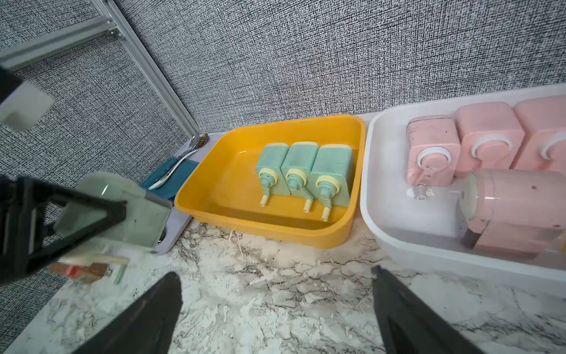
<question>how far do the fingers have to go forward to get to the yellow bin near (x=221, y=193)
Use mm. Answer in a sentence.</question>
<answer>The approach depth from the fingertips to the yellow bin near (x=221, y=193) is about 350 mm.</answer>
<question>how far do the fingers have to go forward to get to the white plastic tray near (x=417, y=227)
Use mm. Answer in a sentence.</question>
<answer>The approach depth from the fingertips to the white plastic tray near (x=417, y=227) is about 150 mm.</answer>
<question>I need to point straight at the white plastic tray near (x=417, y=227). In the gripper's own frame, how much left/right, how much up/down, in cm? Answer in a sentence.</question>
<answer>The alignment correction needed for the white plastic tray near (x=417, y=227) in the gripper frame is 19.3 cm to the right and 9.8 cm down.</answer>
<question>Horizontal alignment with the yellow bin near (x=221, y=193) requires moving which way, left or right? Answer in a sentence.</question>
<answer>The yellow bin near (x=221, y=193) lies to the gripper's left.</answer>
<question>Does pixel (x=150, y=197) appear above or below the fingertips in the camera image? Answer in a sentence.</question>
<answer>In the camera image, pixel (x=150, y=197) is above the fingertips.</answer>
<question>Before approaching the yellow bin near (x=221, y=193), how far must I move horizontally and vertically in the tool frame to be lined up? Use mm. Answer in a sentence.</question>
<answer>To center the yellow bin near (x=221, y=193) on the tool axis, the gripper moves 138 mm to the left and 174 mm down.</answer>
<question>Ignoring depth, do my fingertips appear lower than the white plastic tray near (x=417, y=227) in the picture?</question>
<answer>Yes.</answer>
